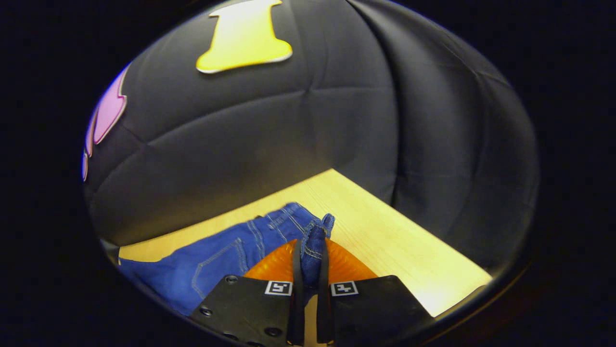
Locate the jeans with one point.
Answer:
(217, 260)

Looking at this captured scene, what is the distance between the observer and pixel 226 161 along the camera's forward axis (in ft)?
0.767

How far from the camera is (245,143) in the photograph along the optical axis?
0.765 feet

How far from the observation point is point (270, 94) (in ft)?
0.664

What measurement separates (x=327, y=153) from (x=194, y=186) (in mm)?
277

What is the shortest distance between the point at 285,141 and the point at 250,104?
9.7cm

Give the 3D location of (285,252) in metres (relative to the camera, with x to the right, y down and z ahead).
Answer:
(-0.019, 0.068, 0.108)

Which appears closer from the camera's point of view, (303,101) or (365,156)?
(303,101)

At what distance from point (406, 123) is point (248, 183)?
454 mm

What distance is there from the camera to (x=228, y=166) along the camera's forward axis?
0.241 m

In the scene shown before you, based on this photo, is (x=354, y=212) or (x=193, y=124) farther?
(x=354, y=212)

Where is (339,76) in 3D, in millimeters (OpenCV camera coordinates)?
(55, -210, 226)

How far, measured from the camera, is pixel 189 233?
24.6 cm

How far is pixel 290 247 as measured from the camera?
0.391 feet

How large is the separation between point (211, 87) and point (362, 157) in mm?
368

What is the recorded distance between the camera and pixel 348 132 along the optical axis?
312 mm

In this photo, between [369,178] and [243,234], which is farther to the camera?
[369,178]

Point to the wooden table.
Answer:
(394, 241)

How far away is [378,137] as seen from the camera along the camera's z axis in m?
0.365
